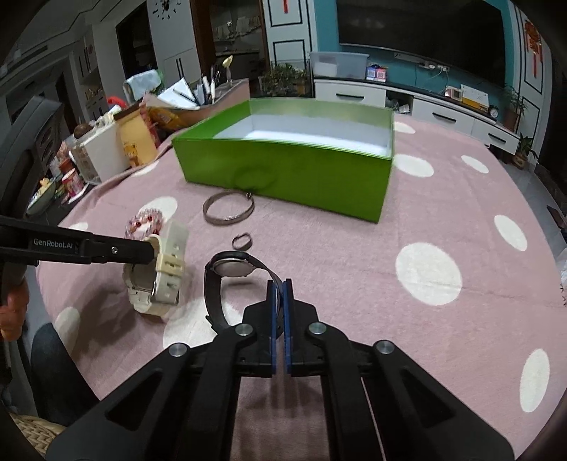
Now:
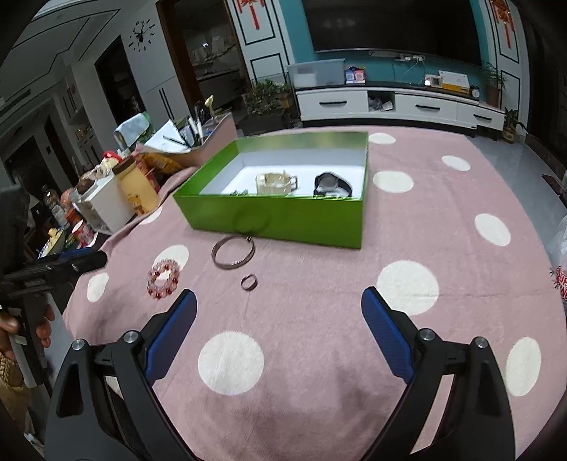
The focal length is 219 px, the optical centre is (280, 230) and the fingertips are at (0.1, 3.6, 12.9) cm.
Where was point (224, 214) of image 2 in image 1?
[225, 166]
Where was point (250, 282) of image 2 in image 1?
[243, 241]
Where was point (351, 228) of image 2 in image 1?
[372, 194]
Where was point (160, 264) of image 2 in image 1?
[143, 213]
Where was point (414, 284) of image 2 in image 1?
[436, 271]
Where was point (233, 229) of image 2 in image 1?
[232, 184]
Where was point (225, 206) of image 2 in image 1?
[229, 153]
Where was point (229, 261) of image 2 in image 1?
[222, 216]
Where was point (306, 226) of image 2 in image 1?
[320, 186]
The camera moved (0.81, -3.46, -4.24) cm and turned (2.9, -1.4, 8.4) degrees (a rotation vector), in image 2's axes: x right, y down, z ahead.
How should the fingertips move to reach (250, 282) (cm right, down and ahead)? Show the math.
In image 1: (243, 241)
Lens distortion: small
With the camera's turn undone = (243, 241) rotated by (-2.9, 1.4, -8.4) degrees = (251, 257)
Shift in y = 257 - 282 = -25 px
Pixels from centre = 257 - 230 = 27 px
Depth = (focal length * move down - pixels from centre * move ahead) / shift = (219 * (-3.46) - 27 * (-4.24)) / (-25) = (-757.74 - (-114.48)) / (-25) = -643.26 / (-25) = 25.7 cm
Right of the camera ~ -3.6 cm
Down from the camera ~ 6.3 cm
Offset = (right, down, depth) - fingertips = (-3.6, 6.3, 25.7) - (0.1, 3.6, 12.9) = (-3.7, 2.7, 12.8) cm
Would the fingertips close on that exact spot? no
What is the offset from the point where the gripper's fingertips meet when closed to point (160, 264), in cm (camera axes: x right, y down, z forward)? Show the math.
In image 1: (143, 213)
Lens distortion: too large to triangulate
Depth ~ 29.7 cm
Right of the camera ~ -18.5 cm
Down from the camera ~ 5.2 cm
Offset = (right, down, depth) - fingertips = (-18.5, 5.2, 29.7) - (0.1, 3.6, 12.9) = (-18.6, 1.6, 16.8) cm
Would the fingertips close on that exact spot? no
